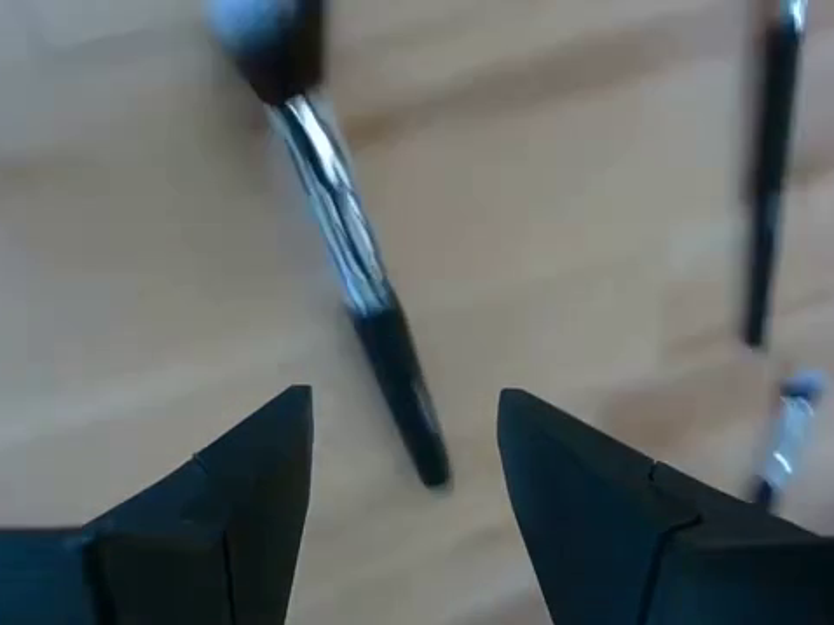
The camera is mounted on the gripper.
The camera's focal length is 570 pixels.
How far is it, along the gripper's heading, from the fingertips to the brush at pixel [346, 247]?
2.1 cm
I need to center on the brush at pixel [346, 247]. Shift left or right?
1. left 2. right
1. left
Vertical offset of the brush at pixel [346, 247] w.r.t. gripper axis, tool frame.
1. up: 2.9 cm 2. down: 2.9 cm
1. up: 2.9 cm
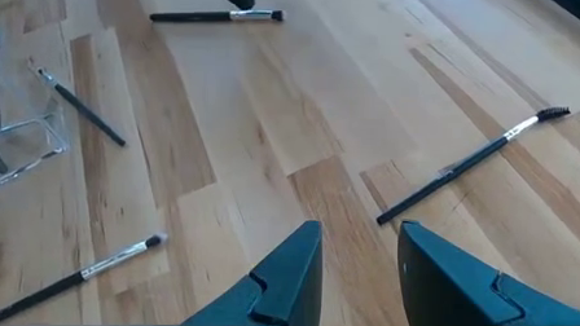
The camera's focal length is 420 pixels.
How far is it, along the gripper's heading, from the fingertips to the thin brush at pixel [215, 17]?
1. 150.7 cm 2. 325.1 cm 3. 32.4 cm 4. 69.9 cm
3. 32.4 cm
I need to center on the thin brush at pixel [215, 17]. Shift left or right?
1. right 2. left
2. left
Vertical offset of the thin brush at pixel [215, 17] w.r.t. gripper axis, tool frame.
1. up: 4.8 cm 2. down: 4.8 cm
1. up: 4.8 cm
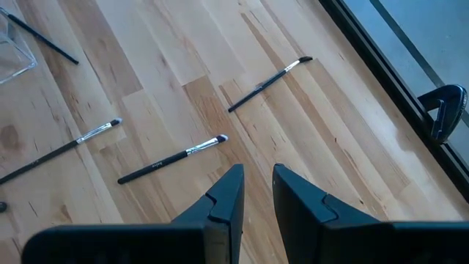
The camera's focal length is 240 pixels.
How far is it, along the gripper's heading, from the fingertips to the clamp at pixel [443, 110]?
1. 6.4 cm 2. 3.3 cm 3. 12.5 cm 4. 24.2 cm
4. 24.2 cm
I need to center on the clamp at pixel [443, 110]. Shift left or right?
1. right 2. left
1. right
